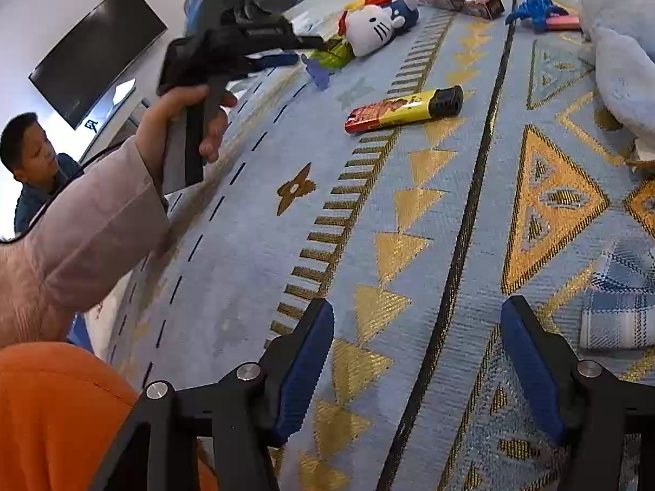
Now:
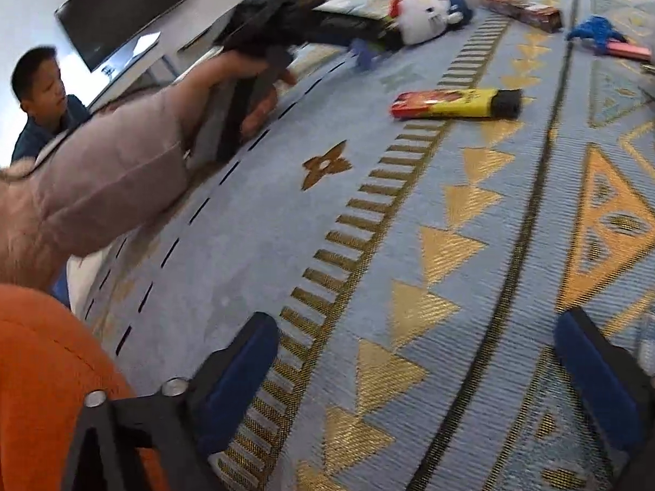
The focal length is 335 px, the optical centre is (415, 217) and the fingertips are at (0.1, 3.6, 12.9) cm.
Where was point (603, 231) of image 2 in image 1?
[543, 209]
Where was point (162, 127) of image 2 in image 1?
[132, 171]
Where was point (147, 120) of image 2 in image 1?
[117, 167]
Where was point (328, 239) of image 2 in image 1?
[301, 256]
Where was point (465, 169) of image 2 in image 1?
[412, 172]
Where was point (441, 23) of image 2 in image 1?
[386, 29]
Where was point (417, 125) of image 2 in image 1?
[370, 137]
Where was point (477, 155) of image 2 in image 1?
[423, 157]
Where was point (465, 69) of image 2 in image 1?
[411, 73]
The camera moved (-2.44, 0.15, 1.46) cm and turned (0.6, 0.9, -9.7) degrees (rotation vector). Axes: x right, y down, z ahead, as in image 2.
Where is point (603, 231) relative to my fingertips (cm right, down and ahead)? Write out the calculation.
In image 1: (543, 209)
Lens distortion: too large to triangulate
Estimated depth: about 11.7 cm
Right of the camera: about 7.4 cm
Down from the camera: about 0.6 cm
Offset = (right, down, depth) - fingertips = (7.4, 0.6, 11.7) - (0.1, 3.6, 12.9) = (7.3, -3.0, -1.2) cm
Between the fingers? no
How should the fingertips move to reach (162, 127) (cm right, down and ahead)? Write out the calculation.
In image 1: (132, 171)
Lens distortion: too large to triangulate
Estimated depth: about 20.6 cm
Right of the camera: about -20.4 cm
Down from the camera: about -7.3 cm
Offset = (right, down, depth) - fingertips = (-20.4, -7.3, 20.6) - (0.1, 3.6, 12.9) = (-20.5, -10.9, 7.7) cm
Between the fingers? no
